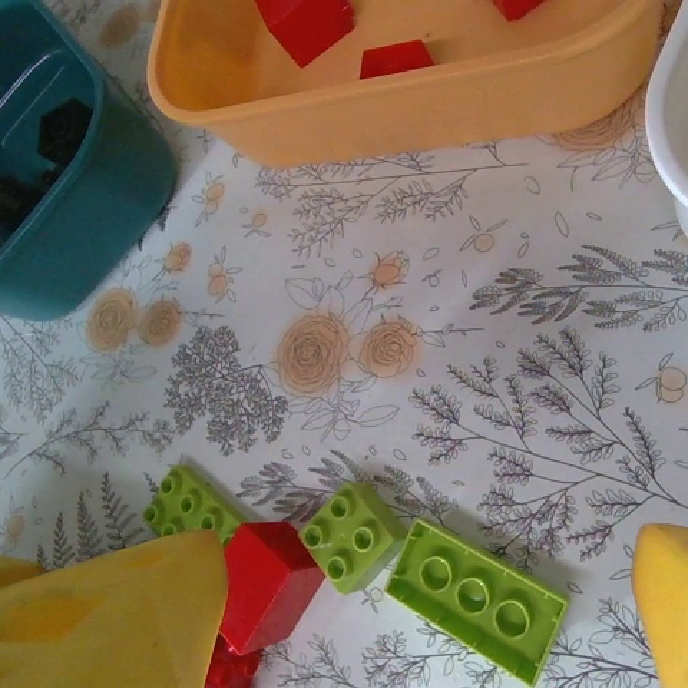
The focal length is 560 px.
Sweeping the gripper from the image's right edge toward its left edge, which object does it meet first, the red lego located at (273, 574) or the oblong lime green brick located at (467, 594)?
the oblong lime green brick
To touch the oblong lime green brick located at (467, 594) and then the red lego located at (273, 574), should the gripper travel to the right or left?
left
